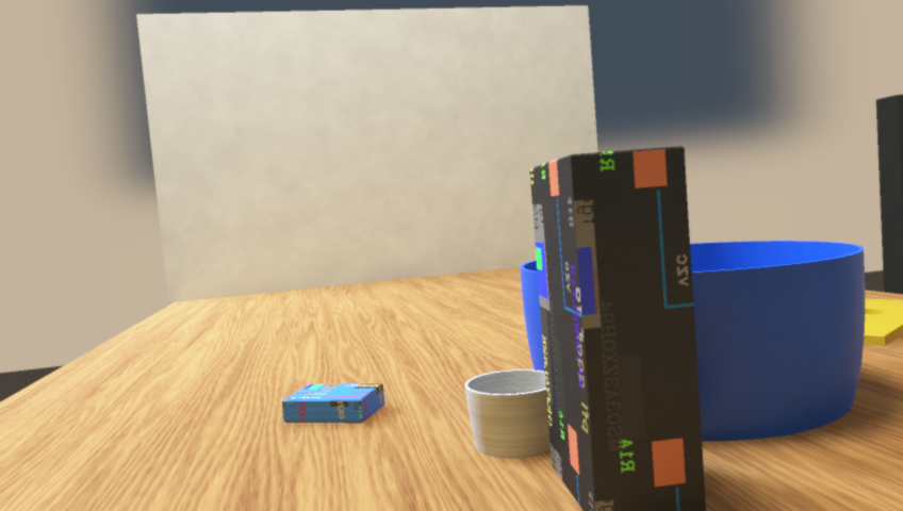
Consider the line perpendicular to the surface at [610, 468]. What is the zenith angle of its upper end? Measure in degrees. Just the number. 90
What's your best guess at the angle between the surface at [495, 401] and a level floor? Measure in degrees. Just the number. 88
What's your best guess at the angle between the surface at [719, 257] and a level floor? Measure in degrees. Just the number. 90
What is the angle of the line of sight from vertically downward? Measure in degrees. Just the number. 86
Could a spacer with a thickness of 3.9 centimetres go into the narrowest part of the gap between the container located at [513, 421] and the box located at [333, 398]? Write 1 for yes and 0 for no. 1
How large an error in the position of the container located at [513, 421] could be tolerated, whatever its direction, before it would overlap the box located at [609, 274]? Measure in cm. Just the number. 1.5
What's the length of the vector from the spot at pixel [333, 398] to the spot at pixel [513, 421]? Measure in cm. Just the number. 14.1
